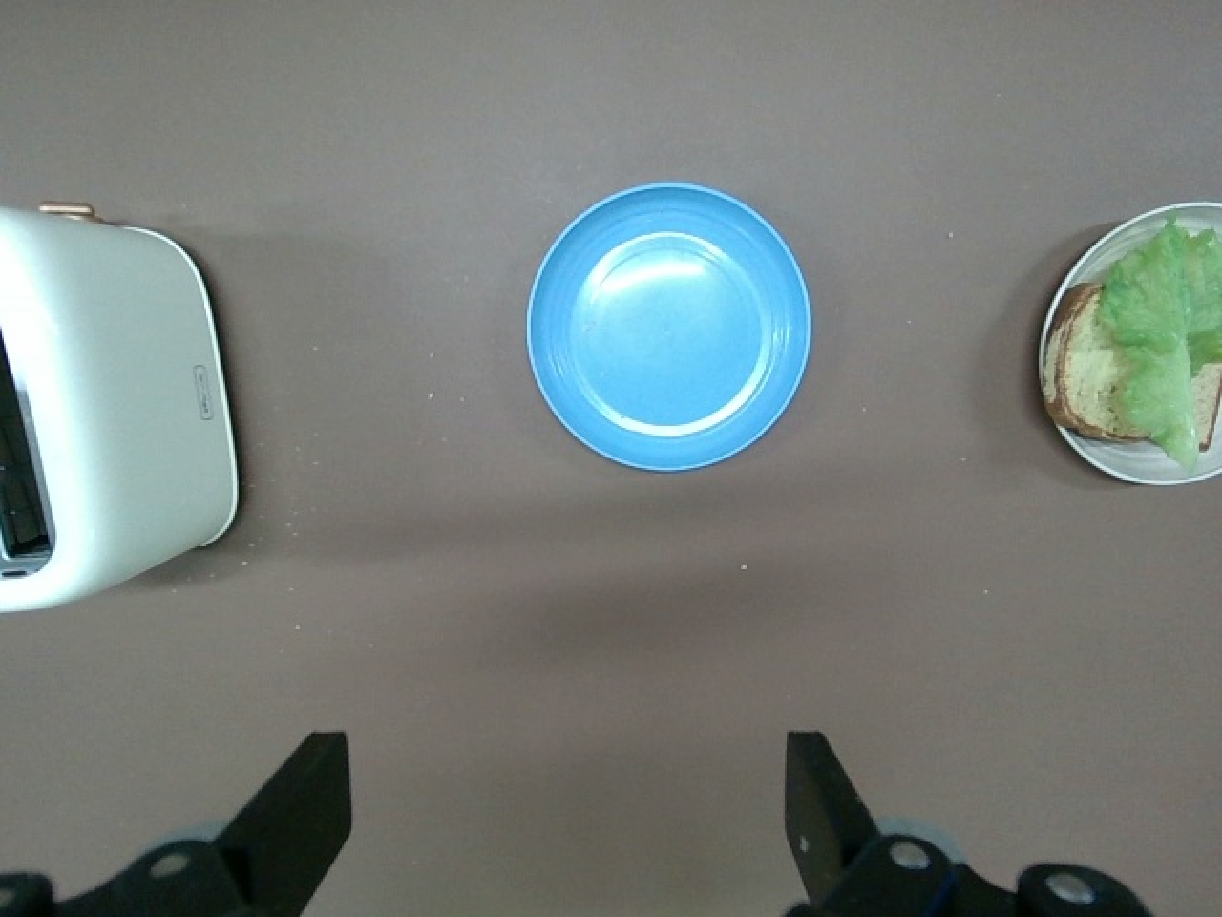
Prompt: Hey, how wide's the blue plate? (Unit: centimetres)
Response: 19.8 centimetres

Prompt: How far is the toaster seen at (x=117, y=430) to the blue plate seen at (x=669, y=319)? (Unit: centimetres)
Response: 35.1 centimetres

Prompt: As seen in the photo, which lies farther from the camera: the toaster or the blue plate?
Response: The blue plate

